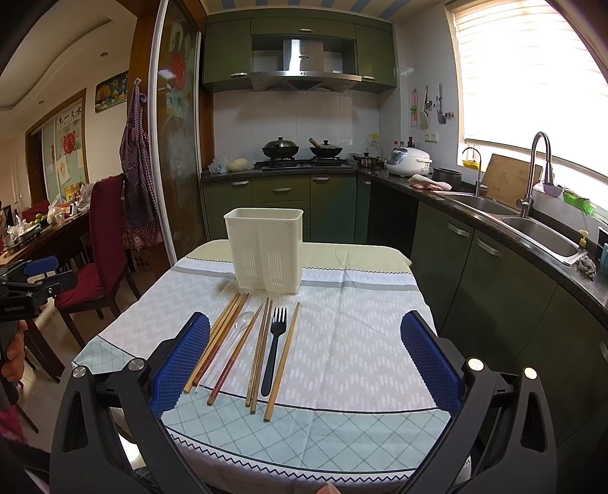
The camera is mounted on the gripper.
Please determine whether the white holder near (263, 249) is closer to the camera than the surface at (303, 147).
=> yep
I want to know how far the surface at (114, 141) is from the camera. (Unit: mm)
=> 1802 mm
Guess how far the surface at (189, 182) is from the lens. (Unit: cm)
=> 150.3 cm
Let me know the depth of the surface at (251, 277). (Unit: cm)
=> 46.4 cm
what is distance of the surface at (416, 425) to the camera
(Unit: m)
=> 0.198 m
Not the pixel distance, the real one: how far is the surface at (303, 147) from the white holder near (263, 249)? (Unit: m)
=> 2.037 m
